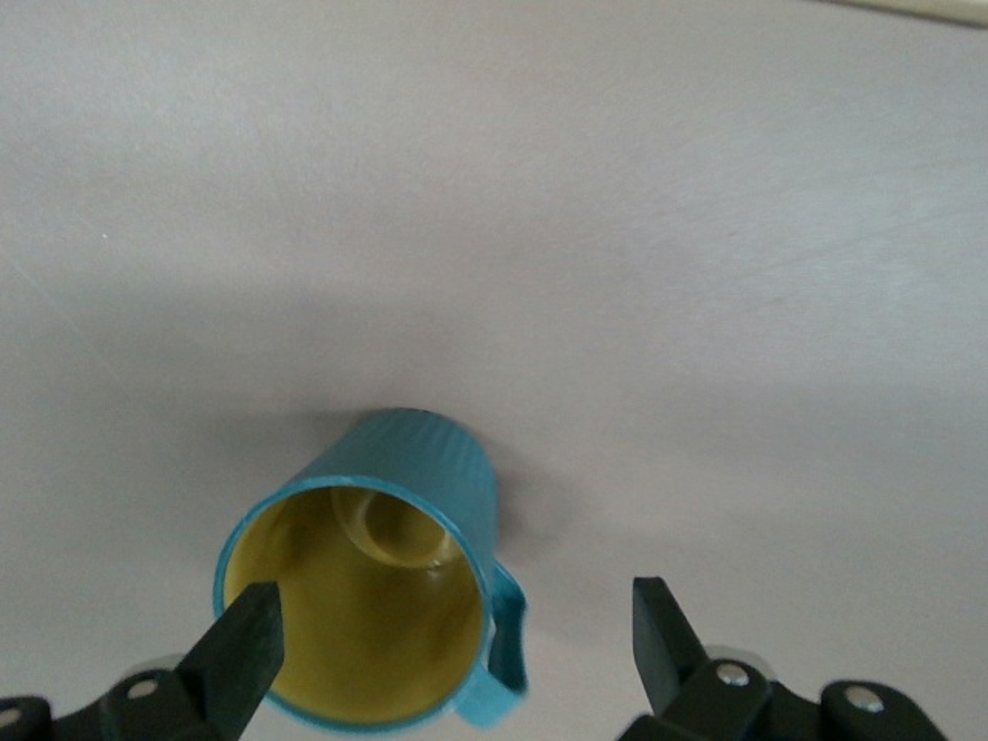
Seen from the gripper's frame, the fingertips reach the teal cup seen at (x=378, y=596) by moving 36 mm left, 38 mm down and 71 mm forward.
